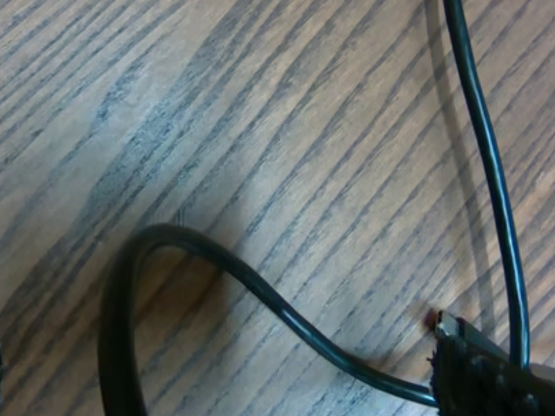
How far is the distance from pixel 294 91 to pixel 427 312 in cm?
8.2

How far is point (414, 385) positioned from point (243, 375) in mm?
54

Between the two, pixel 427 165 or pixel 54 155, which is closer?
pixel 54 155

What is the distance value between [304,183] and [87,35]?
0.078 metres

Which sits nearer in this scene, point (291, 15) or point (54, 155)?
point (54, 155)

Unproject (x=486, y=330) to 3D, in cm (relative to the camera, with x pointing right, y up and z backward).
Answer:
(6.7, -4.0, -15.5)

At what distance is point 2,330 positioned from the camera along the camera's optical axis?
11.5 centimetres

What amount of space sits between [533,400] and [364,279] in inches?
2.83

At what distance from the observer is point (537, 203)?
0.161 m

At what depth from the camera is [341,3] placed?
0.144 meters

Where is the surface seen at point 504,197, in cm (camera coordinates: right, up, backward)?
(7.0, 0.4, -14.8)

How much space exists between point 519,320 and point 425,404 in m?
0.039

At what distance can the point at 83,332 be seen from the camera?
121 millimetres

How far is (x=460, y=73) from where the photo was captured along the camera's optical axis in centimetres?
15.1

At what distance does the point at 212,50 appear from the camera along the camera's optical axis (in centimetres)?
13.3

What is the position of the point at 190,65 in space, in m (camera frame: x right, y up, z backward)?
(-0.026, 0.043, -0.131)

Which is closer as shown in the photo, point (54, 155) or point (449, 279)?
point (54, 155)

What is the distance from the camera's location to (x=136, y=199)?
0.412ft

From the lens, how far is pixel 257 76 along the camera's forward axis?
0.136 meters

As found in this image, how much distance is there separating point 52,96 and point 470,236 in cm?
13.7

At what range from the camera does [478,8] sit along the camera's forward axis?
0.517 feet
